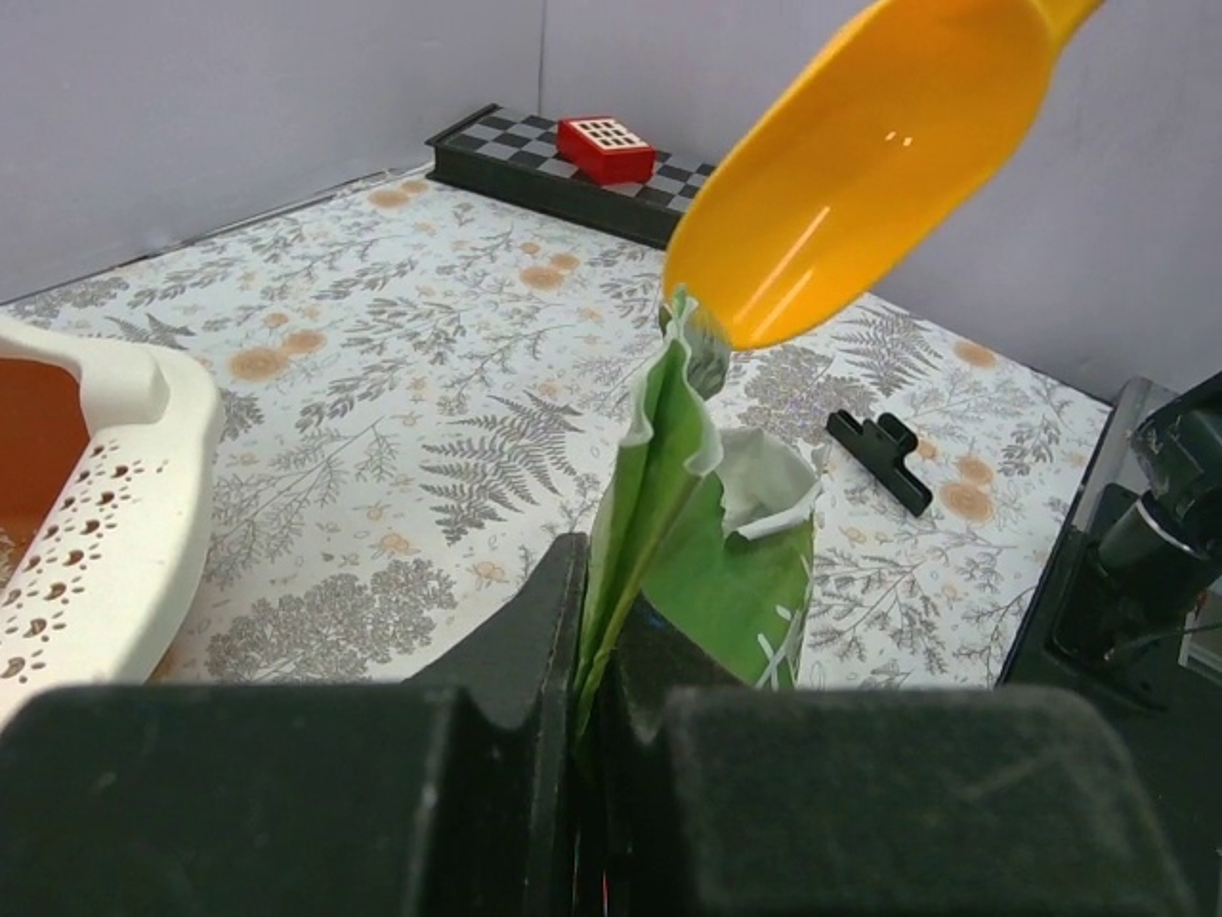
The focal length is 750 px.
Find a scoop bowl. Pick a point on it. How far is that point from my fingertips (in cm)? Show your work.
Where the fingertips would meet: at (589, 556), depth: about 14.9 cm
Scoop bowl: at (862, 151), depth: about 21.5 cm
Ahead = object depth - fingertip depth = 21.5 - 14.9 = 6.6 cm
Right of the fingertips: about 7.8 cm
Down from the fingertips: about -10.9 cm
Straight-line distance = sqrt(ahead^2 + right^2 + down^2) = sqrt(6.6^2 + 7.8^2 + (-10.9)^2) = 14.9 cm
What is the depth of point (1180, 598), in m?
0.457
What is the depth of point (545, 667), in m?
0.082
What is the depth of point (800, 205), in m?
0.220
